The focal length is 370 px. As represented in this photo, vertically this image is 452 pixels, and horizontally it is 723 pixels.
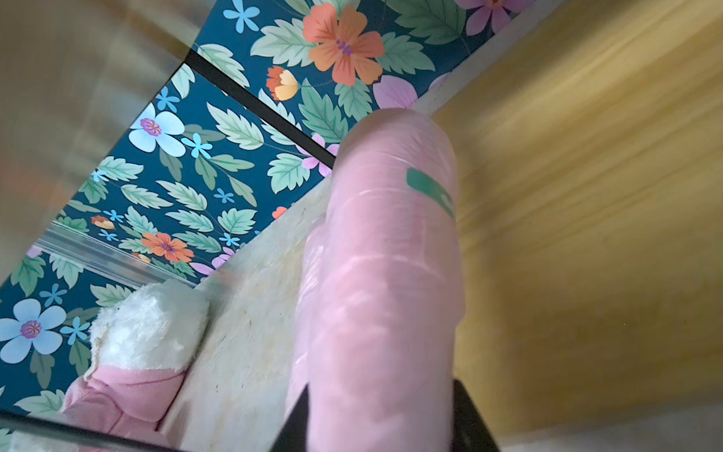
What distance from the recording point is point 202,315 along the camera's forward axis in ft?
1.559

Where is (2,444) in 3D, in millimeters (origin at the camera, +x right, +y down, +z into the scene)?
(-495, 278, 560)

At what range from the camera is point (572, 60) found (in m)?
0.182

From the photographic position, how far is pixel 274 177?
0.488 m

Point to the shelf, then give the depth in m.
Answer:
(657,153), 0.130 m

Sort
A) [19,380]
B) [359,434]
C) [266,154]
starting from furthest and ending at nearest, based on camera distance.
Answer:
[19,380] > [266,154] > [359,434]

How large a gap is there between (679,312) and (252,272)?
1.367ft

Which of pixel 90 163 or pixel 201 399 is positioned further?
pixel 201 399

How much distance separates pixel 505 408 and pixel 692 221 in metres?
0.085

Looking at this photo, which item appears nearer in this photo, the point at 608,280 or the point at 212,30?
the point at 608,280

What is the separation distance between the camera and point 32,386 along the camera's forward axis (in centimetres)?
59.4

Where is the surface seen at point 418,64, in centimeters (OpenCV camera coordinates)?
(5.5, -14.3, 33.7)

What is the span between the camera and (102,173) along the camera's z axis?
52.8 cm

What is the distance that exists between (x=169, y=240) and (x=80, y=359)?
223 millimetres

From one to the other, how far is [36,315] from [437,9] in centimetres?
72.3

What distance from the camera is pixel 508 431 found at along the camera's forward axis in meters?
0.135

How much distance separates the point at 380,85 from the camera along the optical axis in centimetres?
36.0

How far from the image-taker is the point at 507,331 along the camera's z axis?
149 millimetres
